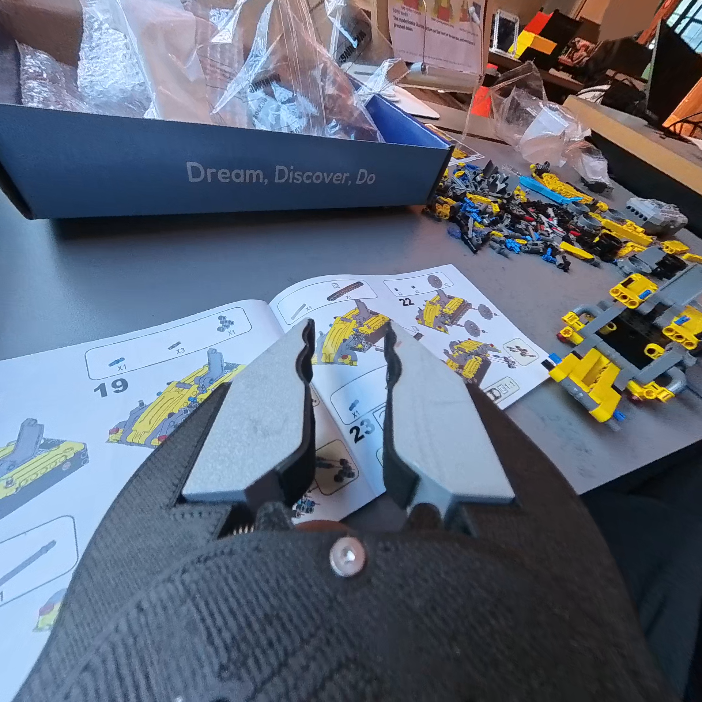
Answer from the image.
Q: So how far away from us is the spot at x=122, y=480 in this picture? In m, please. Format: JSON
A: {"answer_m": 0.11}
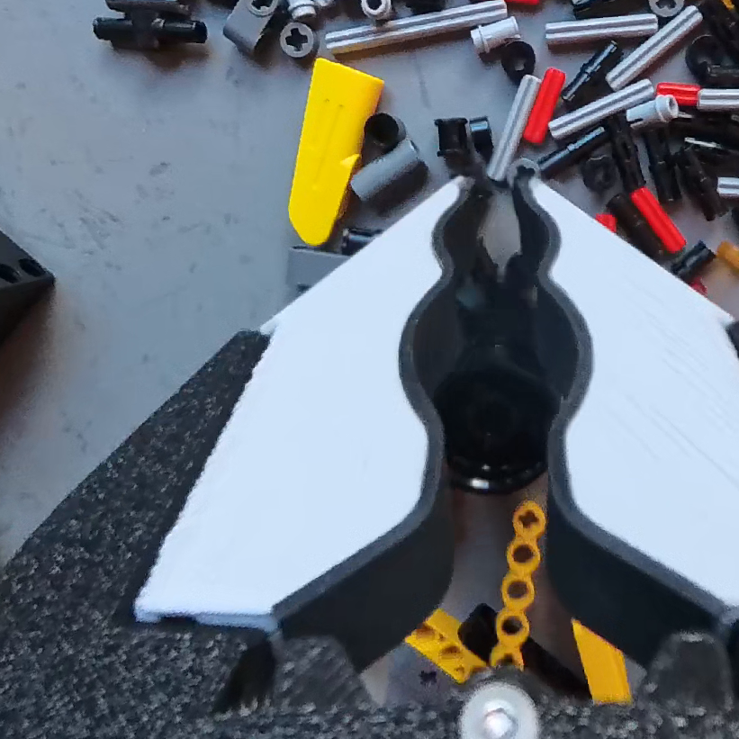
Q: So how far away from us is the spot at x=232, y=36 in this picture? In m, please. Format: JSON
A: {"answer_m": 0.15}
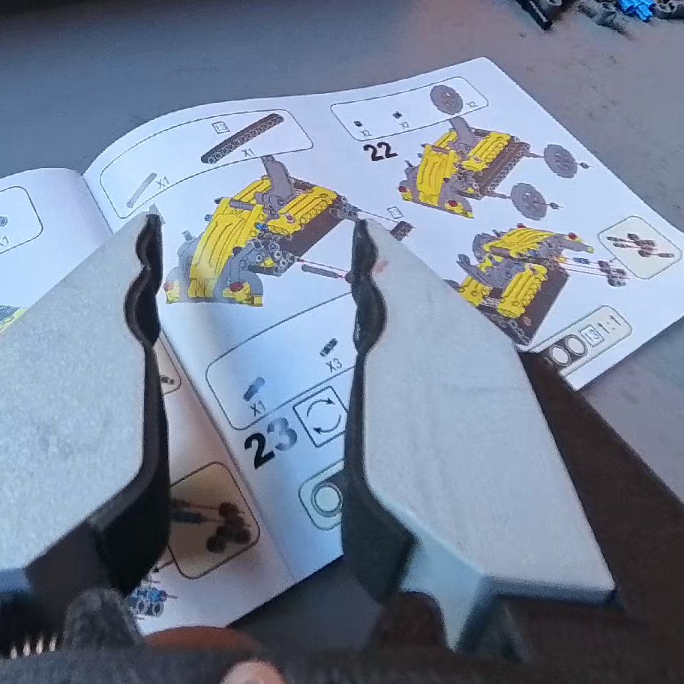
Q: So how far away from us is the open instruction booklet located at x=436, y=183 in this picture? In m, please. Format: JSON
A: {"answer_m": 0.21}
